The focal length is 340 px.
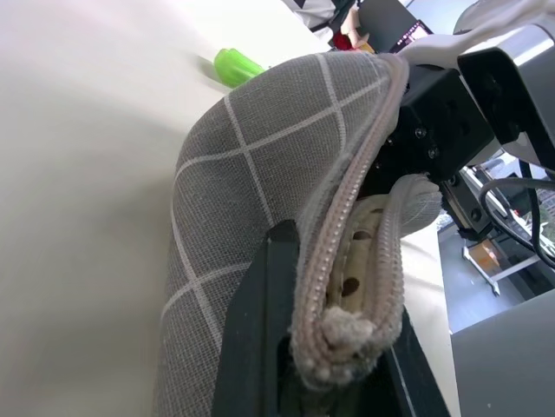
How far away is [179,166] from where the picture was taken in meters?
0.12

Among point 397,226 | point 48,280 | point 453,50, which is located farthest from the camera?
point 453,50

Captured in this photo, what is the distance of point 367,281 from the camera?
0.209 ft

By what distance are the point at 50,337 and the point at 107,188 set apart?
0.195 feet

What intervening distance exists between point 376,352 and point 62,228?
10.6 cm

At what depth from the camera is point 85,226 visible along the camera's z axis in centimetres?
11.9

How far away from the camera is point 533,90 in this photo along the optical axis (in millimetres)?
127

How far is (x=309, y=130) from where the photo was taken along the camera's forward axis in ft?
0.34

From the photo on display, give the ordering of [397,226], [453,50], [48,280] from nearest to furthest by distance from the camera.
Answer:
[397,226]
[48,280]
[453,50]

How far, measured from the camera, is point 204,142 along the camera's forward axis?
0.11 meters

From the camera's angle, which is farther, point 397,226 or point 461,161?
point 461,161

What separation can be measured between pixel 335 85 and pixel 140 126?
0.11 meters

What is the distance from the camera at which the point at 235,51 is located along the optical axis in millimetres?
261

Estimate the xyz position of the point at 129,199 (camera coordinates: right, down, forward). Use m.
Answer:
(-0.059, -0.004, 0.139)

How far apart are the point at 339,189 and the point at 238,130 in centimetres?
4.7

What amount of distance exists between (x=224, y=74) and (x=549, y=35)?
0.651 feet

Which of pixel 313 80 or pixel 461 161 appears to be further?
pixel 461 161

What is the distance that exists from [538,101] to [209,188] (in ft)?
0.42

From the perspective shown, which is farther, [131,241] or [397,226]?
[131,241]

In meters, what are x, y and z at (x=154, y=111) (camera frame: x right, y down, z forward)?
(-0.066, -0.054, 0.187)

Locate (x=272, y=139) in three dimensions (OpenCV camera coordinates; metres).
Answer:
(-0.001, -0.022, 0.106)

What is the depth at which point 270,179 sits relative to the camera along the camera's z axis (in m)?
0.10

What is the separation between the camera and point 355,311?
2.39 inches
